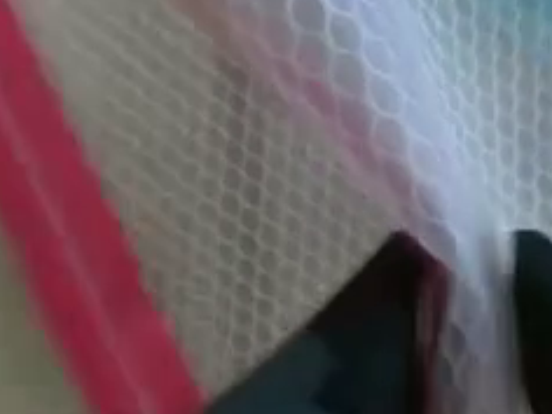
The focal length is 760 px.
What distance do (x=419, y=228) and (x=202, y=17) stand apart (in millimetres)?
59

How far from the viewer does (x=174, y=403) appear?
0.462ft

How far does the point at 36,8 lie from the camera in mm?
136

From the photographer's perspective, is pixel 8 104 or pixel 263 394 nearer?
pixel 263 394

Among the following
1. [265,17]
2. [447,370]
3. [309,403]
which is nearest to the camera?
[309,403]

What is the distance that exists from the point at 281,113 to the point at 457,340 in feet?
0.189

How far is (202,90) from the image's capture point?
5.34 inches

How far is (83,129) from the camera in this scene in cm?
13.8

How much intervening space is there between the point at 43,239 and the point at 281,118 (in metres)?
0.046

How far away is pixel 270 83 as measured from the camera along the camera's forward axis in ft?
0.431

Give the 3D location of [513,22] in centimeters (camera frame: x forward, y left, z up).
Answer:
(14.0, -4.6, 3.6)

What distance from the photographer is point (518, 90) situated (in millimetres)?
140

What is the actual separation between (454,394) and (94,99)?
8.1 centimetres

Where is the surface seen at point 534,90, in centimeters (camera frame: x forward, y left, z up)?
(14.0, -5.0, 2.3)

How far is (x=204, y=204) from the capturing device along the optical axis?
139 millimetres

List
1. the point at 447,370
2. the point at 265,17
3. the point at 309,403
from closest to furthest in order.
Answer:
the point at 309,403, the point at 447,370, the point at 265,17

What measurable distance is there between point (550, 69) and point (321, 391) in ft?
0.330

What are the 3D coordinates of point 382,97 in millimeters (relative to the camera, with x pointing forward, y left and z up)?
(113, -16, 17)

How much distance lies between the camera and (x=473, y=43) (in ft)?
0.456

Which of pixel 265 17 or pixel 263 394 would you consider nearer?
pixel 263 394

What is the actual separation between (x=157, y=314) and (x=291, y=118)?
4.2 centimetres

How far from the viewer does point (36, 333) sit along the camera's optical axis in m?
0.141

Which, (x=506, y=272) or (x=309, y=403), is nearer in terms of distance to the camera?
(x=309, y=403)
